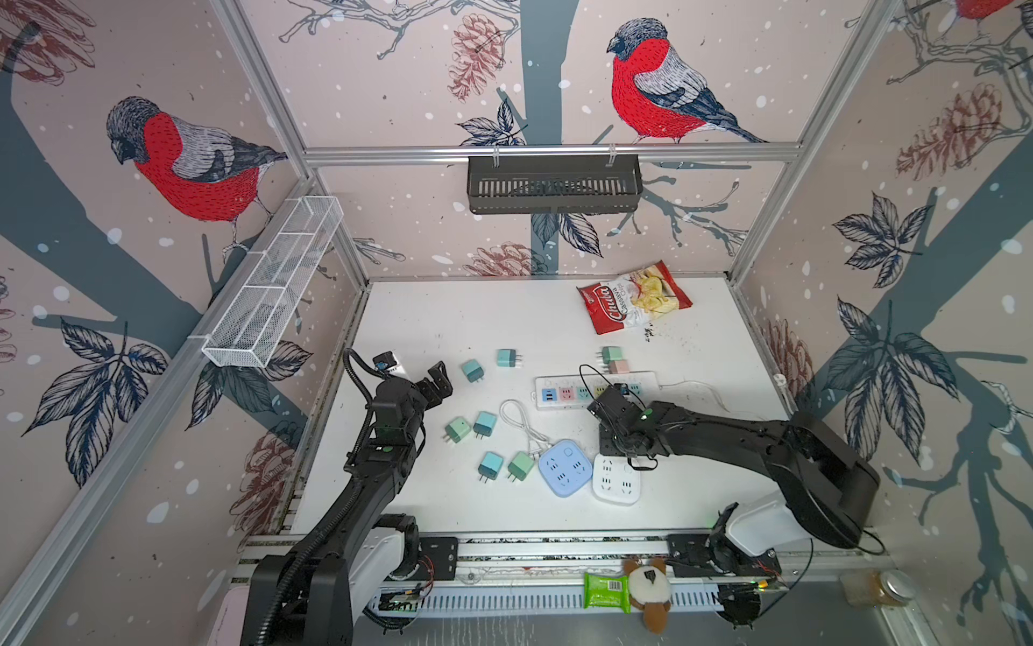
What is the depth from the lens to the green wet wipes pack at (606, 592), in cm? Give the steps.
Edges: (581, 590), (632, 594)
Physical span: about 9.0 cm
Span in pixels = sqrt((632 - 581)^2 + (594 - 590)^2) = 51 px
Focal length: about 390 px
Depth = focal length * physical span / span in pixels = 390 * 9.0 / 51 = 68.8 cm
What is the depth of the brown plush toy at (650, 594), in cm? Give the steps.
Edges: (629, 599), (672, 589)
Physical span: about 7.8 cm
Span in pixels = sqrt((672 - 629)^2 + (599 - 589)^2) = 44 px
Depth = focal length * physical span / span in pixels = 390 * 7.8 / 44 = 69.1 cm
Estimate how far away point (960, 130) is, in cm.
58.1
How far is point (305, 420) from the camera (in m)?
0.985
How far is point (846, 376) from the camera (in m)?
0.818
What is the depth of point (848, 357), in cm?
80.7
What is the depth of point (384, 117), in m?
0.896
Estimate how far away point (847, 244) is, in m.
0.801
